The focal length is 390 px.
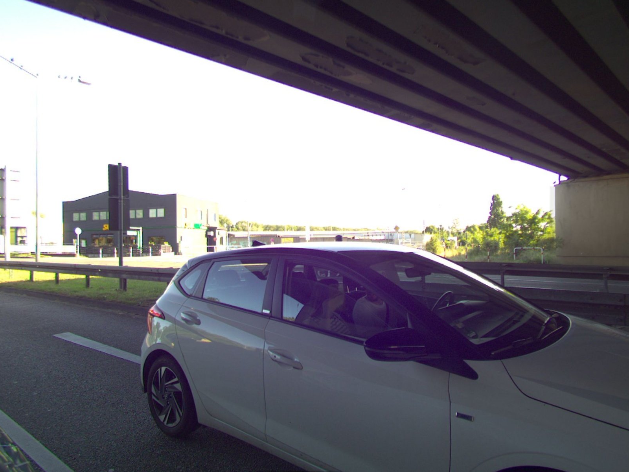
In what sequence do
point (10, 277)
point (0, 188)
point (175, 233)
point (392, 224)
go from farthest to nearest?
point (175, 233) → point (392, 224) → point (0, 188) → point (10, 277)

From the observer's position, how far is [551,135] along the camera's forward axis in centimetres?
1398

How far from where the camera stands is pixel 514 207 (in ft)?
170

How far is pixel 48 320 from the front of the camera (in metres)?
7.45

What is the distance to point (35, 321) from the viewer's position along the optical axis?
736 cm

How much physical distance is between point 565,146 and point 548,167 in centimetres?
439

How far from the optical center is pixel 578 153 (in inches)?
657

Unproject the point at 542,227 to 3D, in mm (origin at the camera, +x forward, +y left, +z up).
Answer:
(48596, -27623, 942)

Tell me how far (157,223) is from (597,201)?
43471mm

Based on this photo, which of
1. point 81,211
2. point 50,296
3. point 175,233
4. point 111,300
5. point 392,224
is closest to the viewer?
point 111,300

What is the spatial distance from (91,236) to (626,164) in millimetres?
54371

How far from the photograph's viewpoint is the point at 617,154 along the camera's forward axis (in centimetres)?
1722

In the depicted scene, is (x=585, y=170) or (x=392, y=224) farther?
(x=392, y=224)

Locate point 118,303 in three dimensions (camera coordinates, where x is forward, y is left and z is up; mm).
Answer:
(8588, 4363, -1455)

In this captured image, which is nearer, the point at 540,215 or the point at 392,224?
the point at 392,224

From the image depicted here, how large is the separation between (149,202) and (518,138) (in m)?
44.0

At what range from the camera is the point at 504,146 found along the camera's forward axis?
15.7 metres

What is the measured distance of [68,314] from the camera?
8086mm

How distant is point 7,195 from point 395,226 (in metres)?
25.0

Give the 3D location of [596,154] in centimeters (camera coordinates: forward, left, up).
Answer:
(1702, -1193, 333)

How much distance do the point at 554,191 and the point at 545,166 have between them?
3.97 metres

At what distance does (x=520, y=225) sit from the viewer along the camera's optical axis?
50.7m

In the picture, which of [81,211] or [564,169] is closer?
[564,169]
